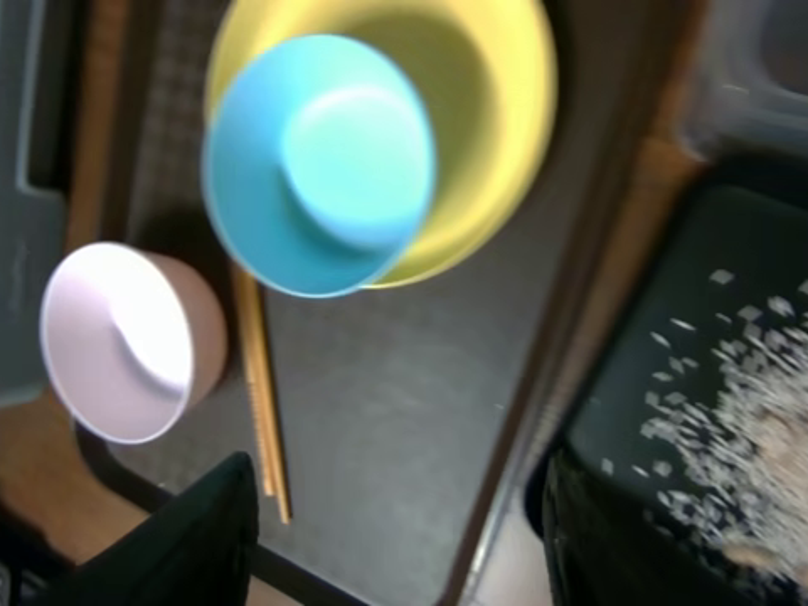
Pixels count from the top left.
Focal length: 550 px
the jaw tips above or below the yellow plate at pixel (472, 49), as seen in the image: below
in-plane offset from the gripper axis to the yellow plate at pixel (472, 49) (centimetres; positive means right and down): [3.7, -7.2]
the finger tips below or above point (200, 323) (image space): below
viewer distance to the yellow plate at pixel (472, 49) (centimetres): 26.4
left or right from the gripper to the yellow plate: right
